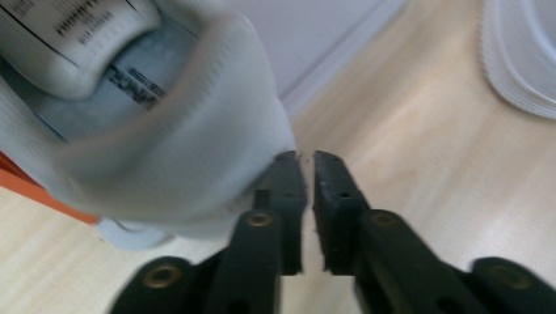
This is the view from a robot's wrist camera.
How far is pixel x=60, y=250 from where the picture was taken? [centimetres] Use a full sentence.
Seen from the camera, pixel x=60, y=250 lies at a depth of 16.1 cm.

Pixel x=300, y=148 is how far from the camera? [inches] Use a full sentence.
Pixel x=300, y=148 appears at a camera distance of 6.6 in.

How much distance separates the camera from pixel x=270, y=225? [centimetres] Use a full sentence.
The z-distance from the camera to pixel x=270, y=225 is 6.4 cm.

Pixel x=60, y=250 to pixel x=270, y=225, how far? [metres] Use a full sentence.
Pixel x=60, y=250 and pixel x=270, y=225 sit about 0.160 m from each other.

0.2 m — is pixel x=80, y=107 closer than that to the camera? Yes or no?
yes

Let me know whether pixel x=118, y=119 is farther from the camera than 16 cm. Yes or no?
no

